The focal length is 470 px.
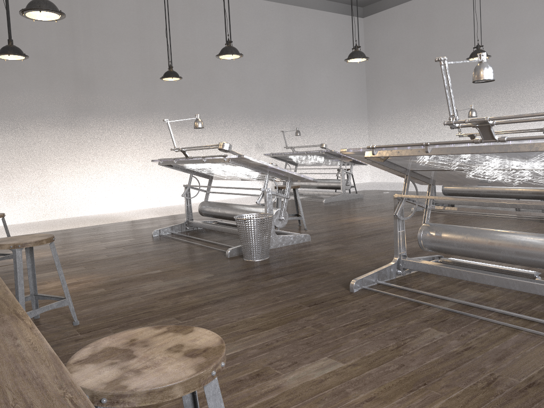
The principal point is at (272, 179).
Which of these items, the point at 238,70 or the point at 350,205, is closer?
the point at 350,205

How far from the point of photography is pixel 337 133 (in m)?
12.0

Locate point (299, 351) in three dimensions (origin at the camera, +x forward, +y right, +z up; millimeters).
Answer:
(2147, 125, -785)

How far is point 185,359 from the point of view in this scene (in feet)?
3.00

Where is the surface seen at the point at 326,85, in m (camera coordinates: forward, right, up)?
(11.74, 1.37, 2.34)

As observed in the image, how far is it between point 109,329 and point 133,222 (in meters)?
4.62

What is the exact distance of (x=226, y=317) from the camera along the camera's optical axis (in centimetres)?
264

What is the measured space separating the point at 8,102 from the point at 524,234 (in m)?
7.67

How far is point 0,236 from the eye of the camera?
6.34m

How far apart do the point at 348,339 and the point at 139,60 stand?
7824 millimetres

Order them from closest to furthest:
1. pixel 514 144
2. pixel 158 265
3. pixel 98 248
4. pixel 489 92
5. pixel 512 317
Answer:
pixel 514 144 → pixel 512 317 → pixel 158 265 → pixel 98 248 → pixel 489 92

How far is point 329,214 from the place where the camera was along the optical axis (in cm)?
669

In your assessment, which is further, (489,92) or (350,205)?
(489,92)

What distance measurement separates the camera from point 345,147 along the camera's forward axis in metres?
12.1

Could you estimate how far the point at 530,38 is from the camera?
9.14 m

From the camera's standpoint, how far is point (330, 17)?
11.8 meters

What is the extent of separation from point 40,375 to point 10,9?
8610mm

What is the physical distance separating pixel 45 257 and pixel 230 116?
5978mm

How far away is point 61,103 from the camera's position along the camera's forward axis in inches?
318

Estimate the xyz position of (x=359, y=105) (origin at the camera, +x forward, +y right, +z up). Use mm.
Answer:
(12446, 2326, 1957)

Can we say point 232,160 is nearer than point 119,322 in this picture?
No

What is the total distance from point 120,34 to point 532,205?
23.8ft

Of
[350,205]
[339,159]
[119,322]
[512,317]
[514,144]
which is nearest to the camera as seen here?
[514,144]
